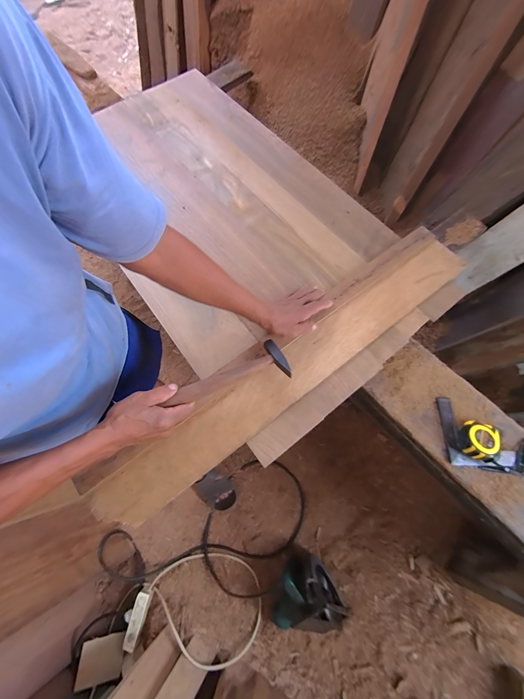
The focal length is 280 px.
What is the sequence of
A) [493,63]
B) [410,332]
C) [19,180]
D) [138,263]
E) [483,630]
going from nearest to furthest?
1. [19,180]
2. [138,263]
3. [410,332]
4. [493,63]
5. [483,630]

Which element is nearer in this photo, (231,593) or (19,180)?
(19,180)

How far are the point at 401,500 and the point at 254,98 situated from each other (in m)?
1.610

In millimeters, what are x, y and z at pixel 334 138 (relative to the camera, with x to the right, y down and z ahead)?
(266, -768, 1005)

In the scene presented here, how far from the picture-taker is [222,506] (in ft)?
3.452

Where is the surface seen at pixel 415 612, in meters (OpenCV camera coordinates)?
(0.518, 0.885, 0.928)

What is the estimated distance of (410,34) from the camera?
803 mm

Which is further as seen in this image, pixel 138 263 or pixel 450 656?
pixel 450 656

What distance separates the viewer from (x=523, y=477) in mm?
528

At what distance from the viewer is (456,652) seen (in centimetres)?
88.2

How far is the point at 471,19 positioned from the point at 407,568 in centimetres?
163.5

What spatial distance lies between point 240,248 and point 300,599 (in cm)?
104.6

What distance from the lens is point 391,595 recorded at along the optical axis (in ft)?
3.130

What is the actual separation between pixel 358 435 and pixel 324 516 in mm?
335

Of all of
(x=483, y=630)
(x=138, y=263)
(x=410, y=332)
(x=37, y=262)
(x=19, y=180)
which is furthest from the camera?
(x=483, y=630)

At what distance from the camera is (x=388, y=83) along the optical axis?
2.918ft

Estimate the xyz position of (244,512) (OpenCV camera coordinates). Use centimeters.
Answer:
(-6.6, 62.3, 105.5)

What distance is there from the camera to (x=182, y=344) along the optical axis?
0.591m

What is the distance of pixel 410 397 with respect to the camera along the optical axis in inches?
22.96

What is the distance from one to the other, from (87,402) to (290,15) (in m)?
1.432

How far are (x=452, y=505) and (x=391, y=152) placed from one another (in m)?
1.299

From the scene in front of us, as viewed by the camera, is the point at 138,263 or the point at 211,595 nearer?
the point at 138,263

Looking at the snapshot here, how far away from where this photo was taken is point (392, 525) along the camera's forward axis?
3.302ft
